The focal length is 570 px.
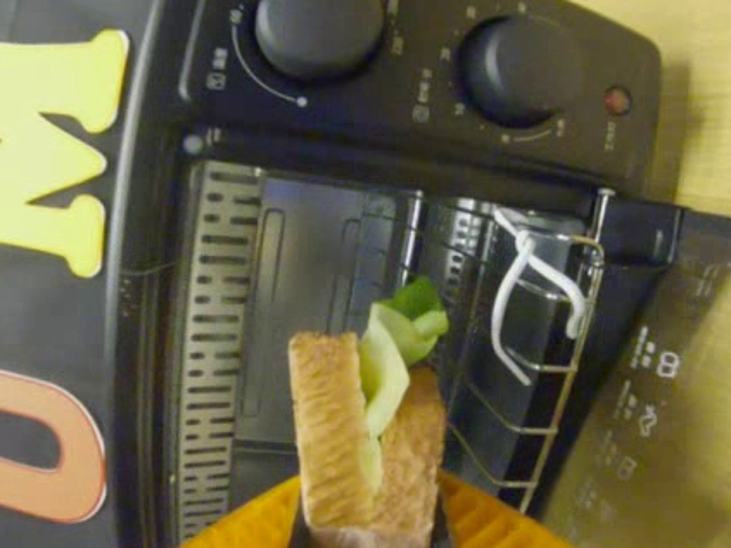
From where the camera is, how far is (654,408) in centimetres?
17.8

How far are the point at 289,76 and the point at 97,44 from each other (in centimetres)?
63.2

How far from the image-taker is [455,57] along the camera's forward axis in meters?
0.120

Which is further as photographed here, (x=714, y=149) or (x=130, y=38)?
(x=130, y=38)

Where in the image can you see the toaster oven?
[370, 211]

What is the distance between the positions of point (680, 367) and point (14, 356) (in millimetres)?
788

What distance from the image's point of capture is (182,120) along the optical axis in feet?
0.374

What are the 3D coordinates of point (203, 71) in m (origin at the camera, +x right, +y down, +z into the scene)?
(-0.035, -0.050, 0.111)

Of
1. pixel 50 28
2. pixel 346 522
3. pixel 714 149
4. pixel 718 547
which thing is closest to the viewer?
pixel 346 522

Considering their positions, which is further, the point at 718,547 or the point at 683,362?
the point at 683,362

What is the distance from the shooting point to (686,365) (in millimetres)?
166

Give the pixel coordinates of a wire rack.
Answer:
(519, 351)

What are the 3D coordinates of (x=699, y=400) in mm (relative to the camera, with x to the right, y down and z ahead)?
(109, 47, 158)

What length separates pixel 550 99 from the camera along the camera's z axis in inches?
4.71

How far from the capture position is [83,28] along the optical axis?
58.3 centimetres

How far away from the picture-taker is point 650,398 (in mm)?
180

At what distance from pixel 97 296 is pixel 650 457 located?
0.656 metres

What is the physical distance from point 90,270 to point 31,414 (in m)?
0.271

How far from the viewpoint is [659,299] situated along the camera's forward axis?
18.4 cm
